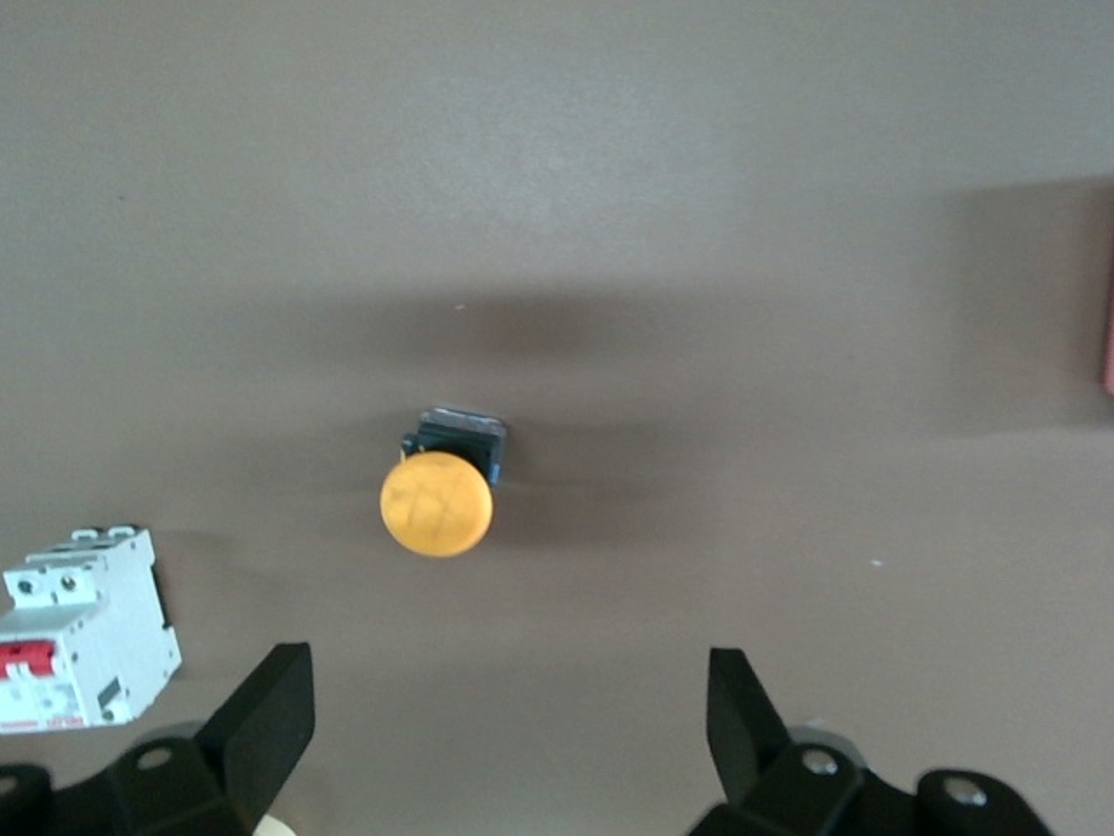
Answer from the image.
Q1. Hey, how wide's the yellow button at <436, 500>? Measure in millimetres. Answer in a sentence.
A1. The yellow button at <436, 500> is roughly 39 millimetres across.

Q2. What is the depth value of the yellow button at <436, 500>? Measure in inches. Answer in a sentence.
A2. The z-distance from the camera to the yellow button at <436, 500> is 9.2 inches.

